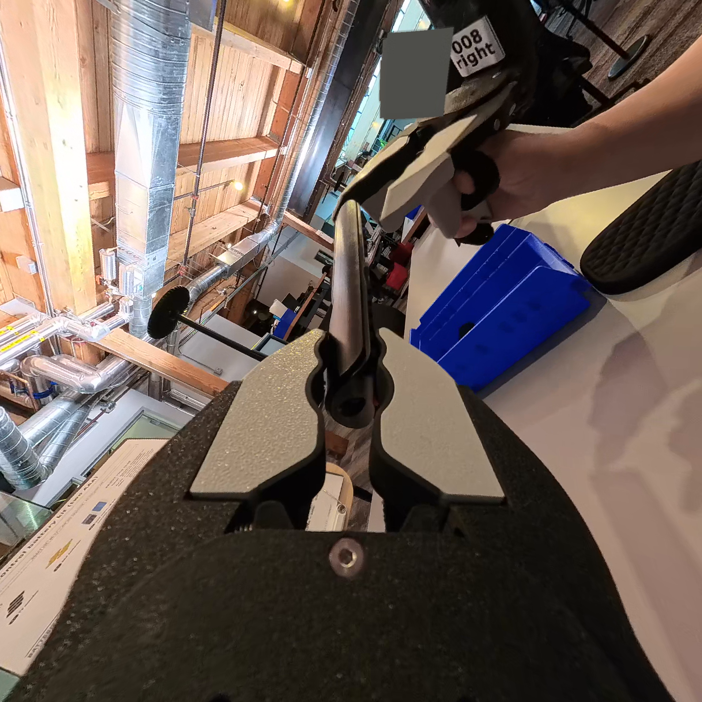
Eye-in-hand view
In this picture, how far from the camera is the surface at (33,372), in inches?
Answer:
102.9
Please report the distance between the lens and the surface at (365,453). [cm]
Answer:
276.4
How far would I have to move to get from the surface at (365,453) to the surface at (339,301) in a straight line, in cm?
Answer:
280.4
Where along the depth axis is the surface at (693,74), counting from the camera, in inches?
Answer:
7.9
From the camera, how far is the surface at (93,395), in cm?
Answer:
314.3
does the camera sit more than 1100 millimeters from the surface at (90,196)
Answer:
Yes.
